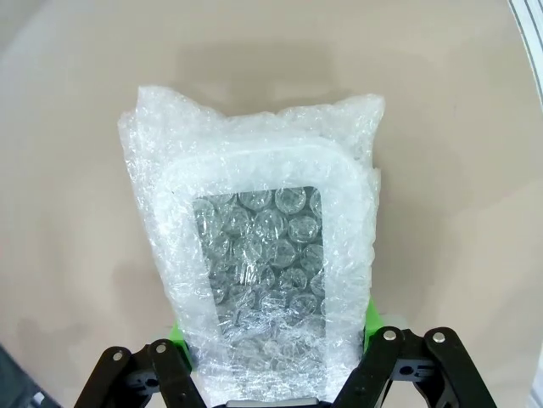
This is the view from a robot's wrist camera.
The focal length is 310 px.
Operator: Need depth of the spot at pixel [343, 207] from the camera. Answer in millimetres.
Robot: 96
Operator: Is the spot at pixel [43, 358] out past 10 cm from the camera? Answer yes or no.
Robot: yes
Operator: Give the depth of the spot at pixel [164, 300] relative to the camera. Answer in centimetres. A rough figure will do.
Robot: 20
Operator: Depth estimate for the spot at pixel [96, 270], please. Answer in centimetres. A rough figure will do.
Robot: 20
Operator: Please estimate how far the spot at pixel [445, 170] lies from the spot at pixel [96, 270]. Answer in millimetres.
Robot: 243
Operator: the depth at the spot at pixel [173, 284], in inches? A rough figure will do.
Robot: 4
